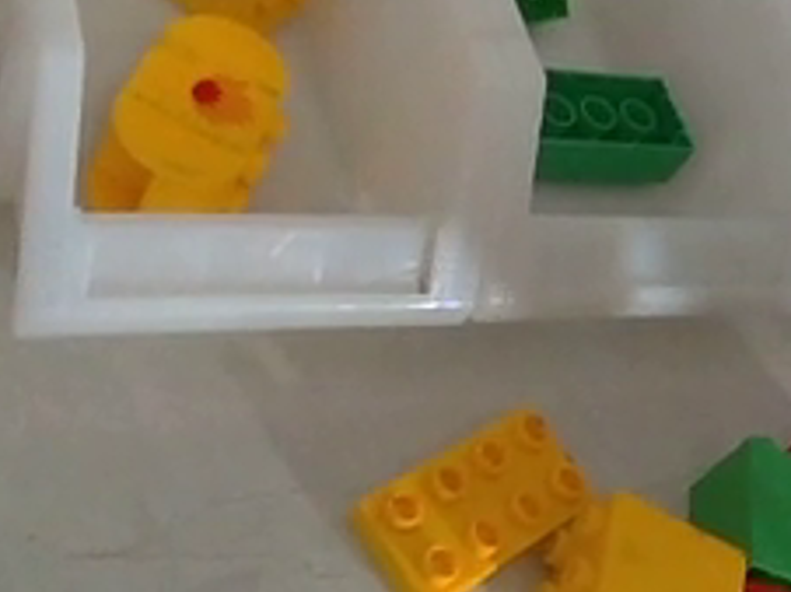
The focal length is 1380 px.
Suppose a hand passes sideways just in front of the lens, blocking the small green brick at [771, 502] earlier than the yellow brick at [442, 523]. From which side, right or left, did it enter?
right
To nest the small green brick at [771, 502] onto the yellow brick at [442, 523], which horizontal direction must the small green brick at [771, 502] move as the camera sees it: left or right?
left
